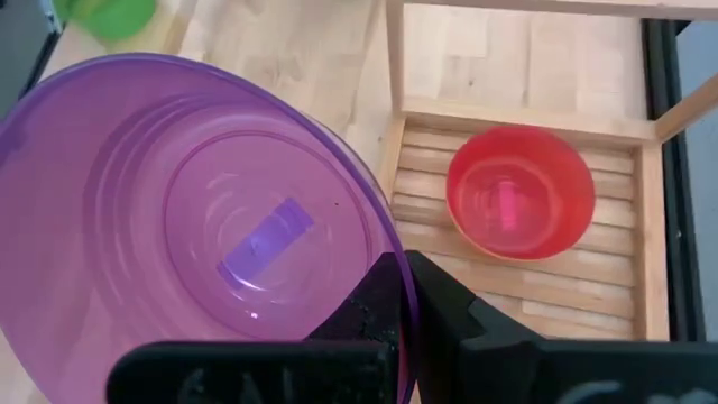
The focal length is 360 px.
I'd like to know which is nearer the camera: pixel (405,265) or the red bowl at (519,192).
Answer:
Pixel (405,265).
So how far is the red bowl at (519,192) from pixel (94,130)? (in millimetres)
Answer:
Around 324 millimetres.
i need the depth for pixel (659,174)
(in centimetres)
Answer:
Around 31.8 centimetres.
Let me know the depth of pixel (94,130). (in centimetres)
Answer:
Around 10.4 centimetres.
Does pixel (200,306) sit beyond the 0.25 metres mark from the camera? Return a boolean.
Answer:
False
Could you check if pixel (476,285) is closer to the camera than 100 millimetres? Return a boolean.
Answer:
False
